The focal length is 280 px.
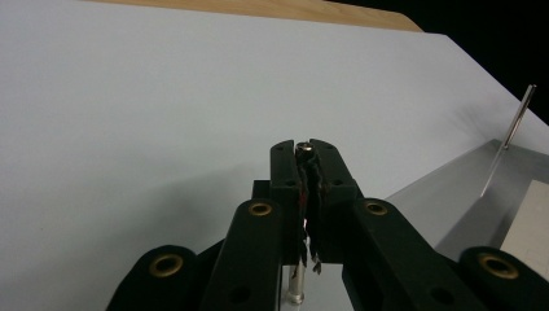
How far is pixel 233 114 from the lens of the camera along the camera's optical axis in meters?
0.174

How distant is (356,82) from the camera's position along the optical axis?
26.6 centimetres

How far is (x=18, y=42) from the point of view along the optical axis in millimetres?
142

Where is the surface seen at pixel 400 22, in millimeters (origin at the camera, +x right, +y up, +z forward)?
(236, 245, 515)

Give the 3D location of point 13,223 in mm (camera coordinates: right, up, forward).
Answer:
(-91, -24, 98)

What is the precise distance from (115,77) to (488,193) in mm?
301

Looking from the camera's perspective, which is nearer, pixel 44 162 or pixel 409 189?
pixel 44 162

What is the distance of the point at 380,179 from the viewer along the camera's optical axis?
19.5 centimetres

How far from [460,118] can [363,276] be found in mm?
326

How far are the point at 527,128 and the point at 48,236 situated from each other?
0.540 m

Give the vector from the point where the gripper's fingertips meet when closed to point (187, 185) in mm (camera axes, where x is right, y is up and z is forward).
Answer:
(-52, -8, 20)

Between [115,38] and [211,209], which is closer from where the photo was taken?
[211,209]

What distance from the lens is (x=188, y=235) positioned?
120 millimetres

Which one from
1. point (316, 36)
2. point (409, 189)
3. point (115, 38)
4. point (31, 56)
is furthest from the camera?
point (316, 36)

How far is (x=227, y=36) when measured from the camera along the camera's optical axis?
222mm

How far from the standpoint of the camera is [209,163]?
145 millimetres

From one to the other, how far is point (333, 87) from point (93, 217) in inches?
7.85

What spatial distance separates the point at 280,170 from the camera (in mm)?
88

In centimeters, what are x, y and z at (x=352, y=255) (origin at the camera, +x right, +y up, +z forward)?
(2.1, -2.6, 7.2)

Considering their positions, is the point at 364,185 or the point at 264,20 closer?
the point at 364,185

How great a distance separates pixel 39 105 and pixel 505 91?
0.602 meters

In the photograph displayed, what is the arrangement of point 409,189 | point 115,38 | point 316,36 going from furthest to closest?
point 316,36 > point 409,189 > point 115,38

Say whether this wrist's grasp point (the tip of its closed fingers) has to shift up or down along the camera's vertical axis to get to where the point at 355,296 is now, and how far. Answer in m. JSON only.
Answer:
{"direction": "down", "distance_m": 0.029}

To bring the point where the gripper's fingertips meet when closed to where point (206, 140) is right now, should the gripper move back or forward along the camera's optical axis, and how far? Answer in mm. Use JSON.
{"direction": "forward", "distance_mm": 41}

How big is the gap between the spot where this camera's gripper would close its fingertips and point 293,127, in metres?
0.081

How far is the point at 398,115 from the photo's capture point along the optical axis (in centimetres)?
26.0

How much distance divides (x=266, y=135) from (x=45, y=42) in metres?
0.129
